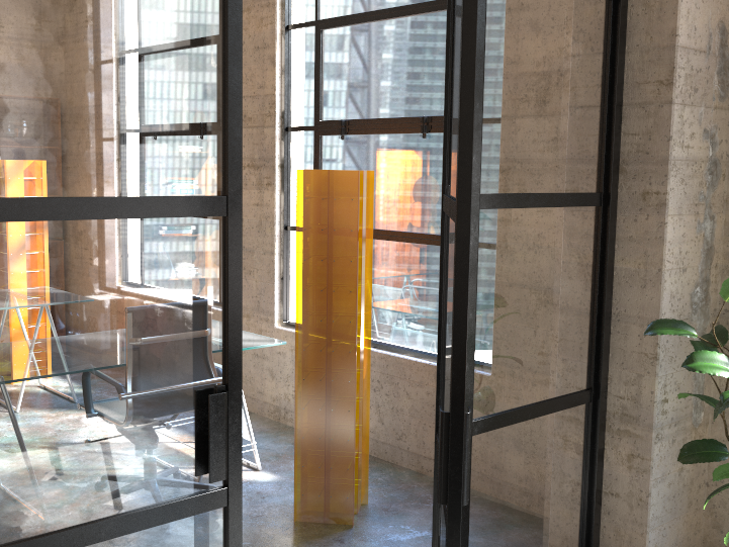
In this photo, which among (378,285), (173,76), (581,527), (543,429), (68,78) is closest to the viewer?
(68,78)

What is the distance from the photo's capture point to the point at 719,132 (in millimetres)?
3454

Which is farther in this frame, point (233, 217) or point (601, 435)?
point (601, 435)

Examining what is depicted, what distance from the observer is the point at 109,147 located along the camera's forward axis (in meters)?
2.03

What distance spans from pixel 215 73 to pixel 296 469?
2422mm

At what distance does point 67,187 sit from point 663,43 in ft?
7.29

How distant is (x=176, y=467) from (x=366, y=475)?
230 centimetres

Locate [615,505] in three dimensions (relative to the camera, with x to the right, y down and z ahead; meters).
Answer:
(0.98, 0.90, 3.49)

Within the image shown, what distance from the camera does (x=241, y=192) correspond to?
2.26m

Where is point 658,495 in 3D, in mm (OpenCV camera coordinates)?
(1125, 851, 3415)

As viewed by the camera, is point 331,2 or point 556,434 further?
point 331,2

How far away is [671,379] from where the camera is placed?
3.40 meters

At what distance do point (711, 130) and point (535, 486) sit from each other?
1499mm

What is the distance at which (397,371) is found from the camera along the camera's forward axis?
4.98 m

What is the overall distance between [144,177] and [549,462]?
1.95 metres

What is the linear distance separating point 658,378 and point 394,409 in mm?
1963

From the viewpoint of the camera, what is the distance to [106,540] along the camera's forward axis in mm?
2109

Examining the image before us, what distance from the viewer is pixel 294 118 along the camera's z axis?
562cm

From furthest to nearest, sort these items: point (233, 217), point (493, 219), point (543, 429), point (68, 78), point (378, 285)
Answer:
point (378, 285)
point (543, 429)
point (493, 219)
point (233, 217)
point (68, 78)

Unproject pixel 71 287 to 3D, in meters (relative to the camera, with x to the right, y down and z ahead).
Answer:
(-0.65, 0.03, 2.00)

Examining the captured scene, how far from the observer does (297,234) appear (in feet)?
13.3

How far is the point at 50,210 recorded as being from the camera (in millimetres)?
1941

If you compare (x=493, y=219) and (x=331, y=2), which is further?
(x=331, y=2)
